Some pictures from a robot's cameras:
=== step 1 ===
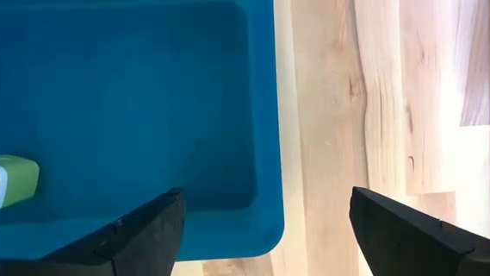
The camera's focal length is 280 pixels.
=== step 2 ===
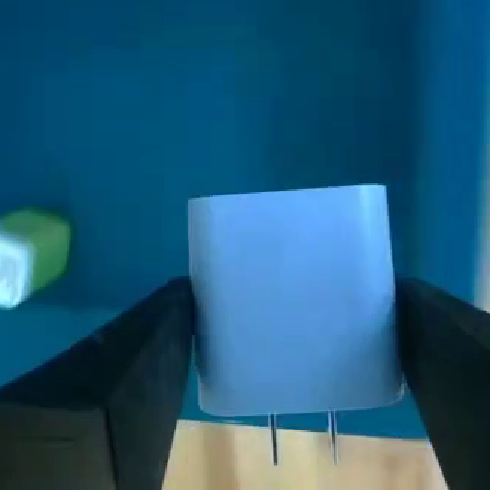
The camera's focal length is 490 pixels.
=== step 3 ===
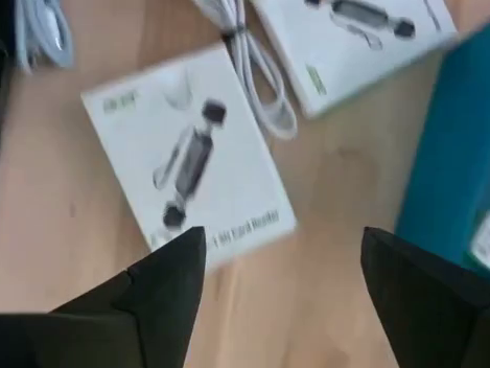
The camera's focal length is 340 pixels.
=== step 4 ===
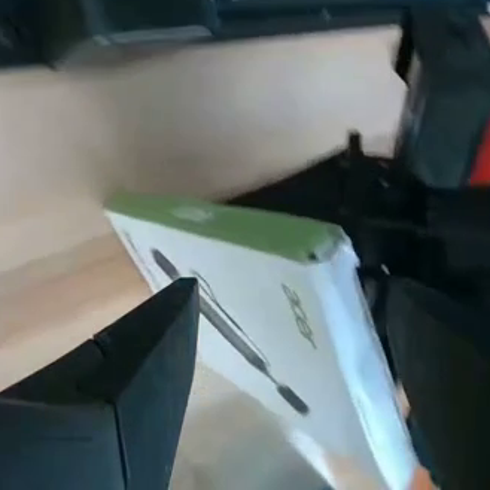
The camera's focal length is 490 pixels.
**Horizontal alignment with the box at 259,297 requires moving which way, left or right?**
left

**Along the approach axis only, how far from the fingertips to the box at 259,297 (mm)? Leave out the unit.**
22

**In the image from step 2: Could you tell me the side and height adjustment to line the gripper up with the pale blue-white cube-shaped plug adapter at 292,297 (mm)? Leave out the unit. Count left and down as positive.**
(4, -8)

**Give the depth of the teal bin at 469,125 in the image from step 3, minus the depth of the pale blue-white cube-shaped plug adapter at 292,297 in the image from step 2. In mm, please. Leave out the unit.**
97

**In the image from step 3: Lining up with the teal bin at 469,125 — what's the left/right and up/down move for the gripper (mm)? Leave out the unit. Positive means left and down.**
(-110, -21)

